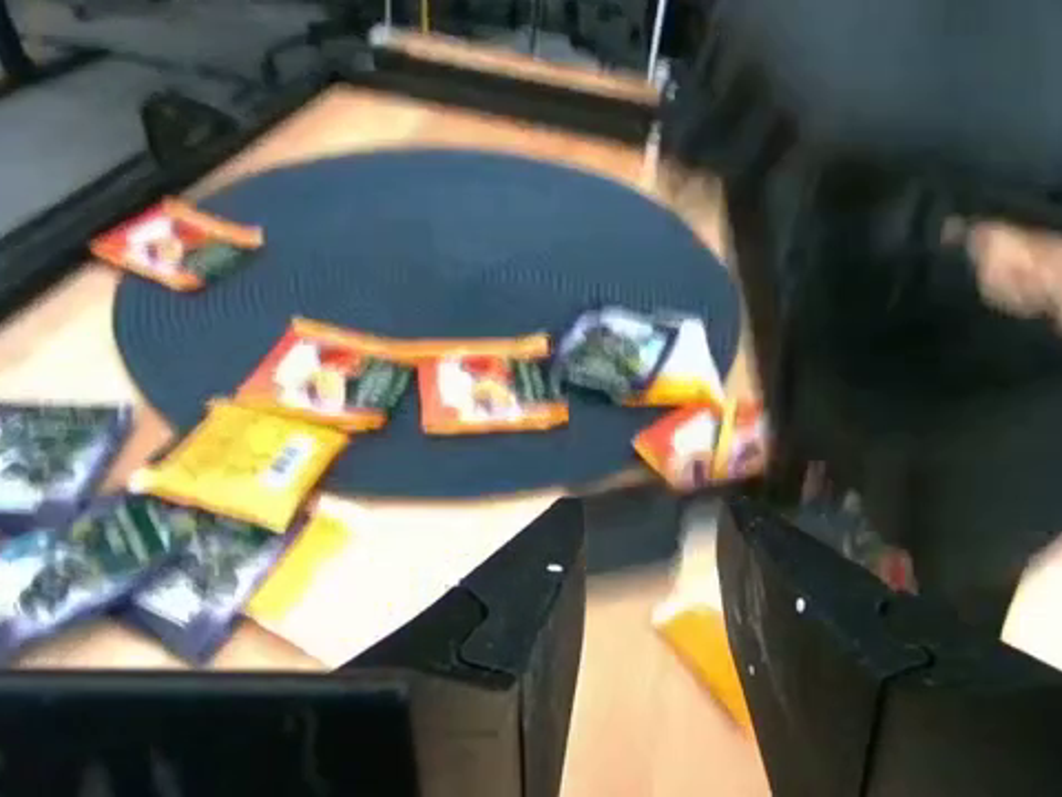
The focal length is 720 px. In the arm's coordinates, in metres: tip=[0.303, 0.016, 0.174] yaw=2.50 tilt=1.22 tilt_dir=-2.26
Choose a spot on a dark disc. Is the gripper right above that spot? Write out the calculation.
Dark disc: pixel (432, 264)
Going straight down, the gripper lands: below the picture
Error right in the picture: about -0.097 m
Error up in the picture: about 0.350 m
Picture right, in the arm's axes = (cos(yaw), sin(yaw)) = (cos(2.50), sin(2.50)) = (-0.801, 0.598)
Picture up, in the arm's axes = (-sin(yaw), cos(yaw)) = (-0.598, -0.801)
Move = error right * picture right + error up * picture up = -0.097 * (-0.801, 0.598) + 0.350 * (-0.598, -0.801) = (-0.132, -0.338) m
New position = tip + move = (0.303, 0.016) + (-0.132, -0.338) = (0.171, -0.322) m
Distance to move = sqrt((-0.132)^2 + (-0.338)^2) = 0.363 m
Lined up (within 0.02 m)? 0.363 >= 0.02, so no
